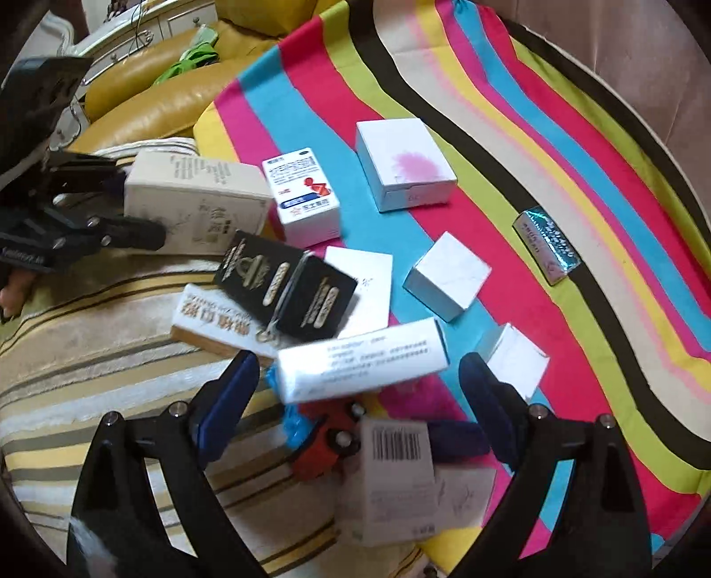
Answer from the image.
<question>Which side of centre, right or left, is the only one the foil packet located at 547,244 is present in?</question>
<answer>right</answer>
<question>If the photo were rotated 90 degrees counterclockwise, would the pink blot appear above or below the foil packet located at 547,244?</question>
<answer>below</answer>
